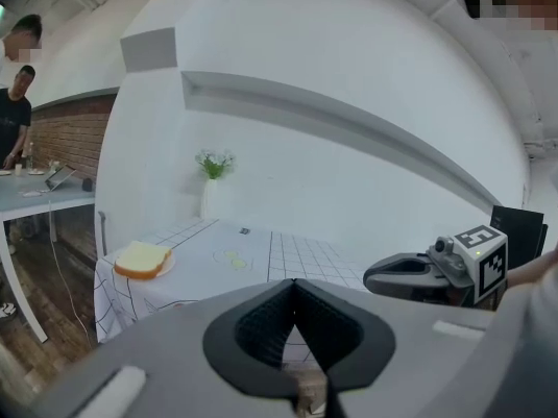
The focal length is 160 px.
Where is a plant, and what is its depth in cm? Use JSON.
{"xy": [216, 164], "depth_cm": 65.9}
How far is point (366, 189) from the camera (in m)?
0.884
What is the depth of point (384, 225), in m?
0.930
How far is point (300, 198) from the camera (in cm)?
84.3
